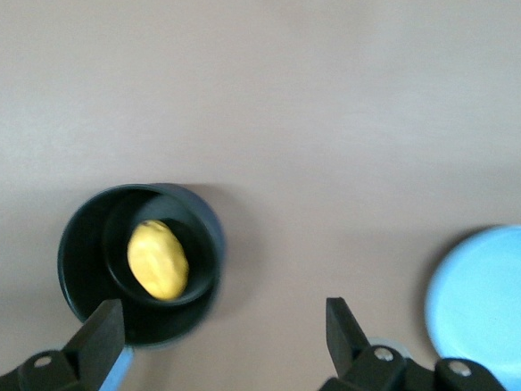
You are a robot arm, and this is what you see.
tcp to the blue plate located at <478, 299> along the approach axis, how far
22.9 cm
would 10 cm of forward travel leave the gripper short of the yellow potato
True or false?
true
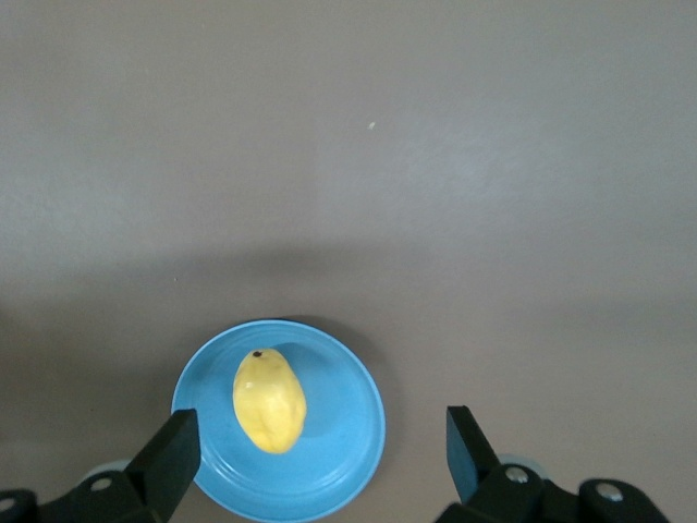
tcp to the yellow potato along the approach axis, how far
18.1 cm
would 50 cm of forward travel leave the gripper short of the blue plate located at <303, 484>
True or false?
false
